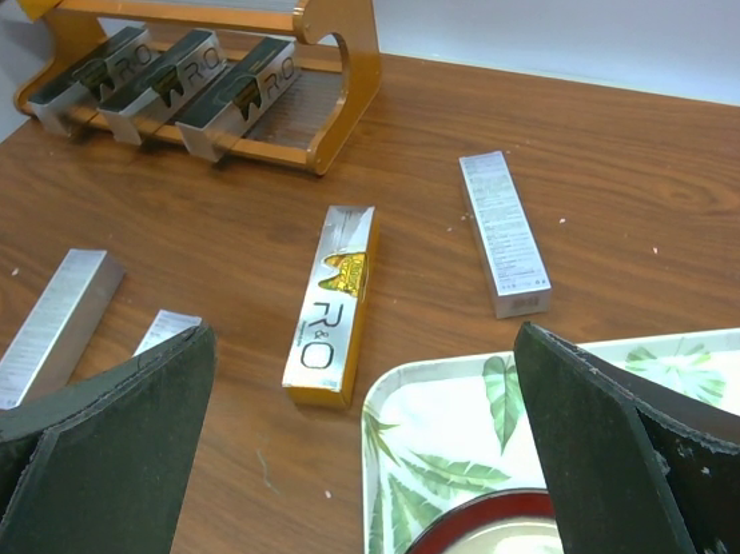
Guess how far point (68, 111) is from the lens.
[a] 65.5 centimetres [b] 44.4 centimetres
a
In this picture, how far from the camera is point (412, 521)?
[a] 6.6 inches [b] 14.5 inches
b
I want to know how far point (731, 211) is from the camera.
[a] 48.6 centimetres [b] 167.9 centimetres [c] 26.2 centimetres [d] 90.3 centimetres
a
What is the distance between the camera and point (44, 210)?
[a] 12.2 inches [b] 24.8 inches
b
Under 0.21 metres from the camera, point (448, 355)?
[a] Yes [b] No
b
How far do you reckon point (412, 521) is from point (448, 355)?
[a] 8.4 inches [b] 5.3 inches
b
